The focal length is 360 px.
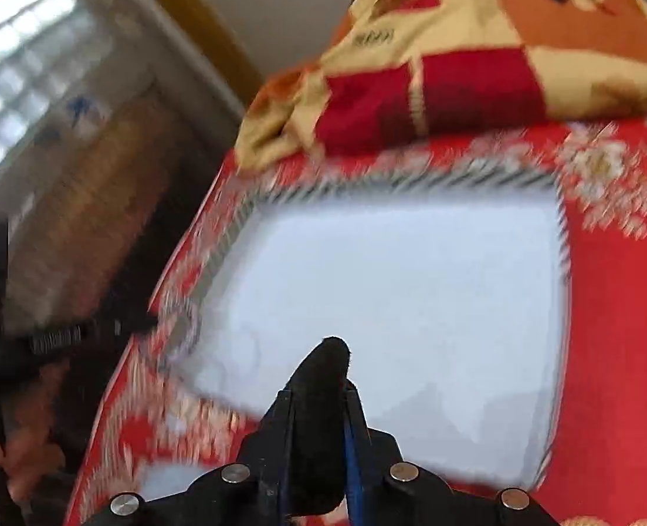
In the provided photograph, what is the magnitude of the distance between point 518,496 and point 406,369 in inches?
7.10

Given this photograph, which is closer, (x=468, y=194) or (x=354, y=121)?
(x=468, y=194)

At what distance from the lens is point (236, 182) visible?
21.53 inches

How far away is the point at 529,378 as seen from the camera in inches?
7.47

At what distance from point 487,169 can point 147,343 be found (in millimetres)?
419

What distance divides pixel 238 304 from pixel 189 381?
0.09 meters

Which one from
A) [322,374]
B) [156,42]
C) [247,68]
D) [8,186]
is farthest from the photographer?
[247,68]

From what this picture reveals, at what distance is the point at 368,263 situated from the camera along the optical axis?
1.019 ft

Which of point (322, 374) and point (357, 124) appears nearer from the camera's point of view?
point (322, 374)

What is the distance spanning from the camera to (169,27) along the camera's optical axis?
0.60 m

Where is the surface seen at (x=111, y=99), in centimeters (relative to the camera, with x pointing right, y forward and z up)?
(-36.7, 51.6, 30.4)

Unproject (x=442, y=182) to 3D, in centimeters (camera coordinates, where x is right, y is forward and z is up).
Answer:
(10.3, 29.9, 7.1)

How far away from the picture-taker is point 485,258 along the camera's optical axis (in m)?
0.26

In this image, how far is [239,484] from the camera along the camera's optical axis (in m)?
0.06

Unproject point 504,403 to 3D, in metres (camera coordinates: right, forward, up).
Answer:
(0.112, 0.189, -0.082)

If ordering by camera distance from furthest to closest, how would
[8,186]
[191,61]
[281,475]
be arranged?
[191,61] → [8,186] → [281,475]

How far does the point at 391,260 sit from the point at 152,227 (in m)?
0.48

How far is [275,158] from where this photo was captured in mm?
511

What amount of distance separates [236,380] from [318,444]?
0.730ft

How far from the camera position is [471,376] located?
21.0 centimetres

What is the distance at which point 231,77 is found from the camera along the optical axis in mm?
737

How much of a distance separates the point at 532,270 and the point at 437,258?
0.255 feet

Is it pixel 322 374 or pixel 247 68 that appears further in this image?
pixel 247 68
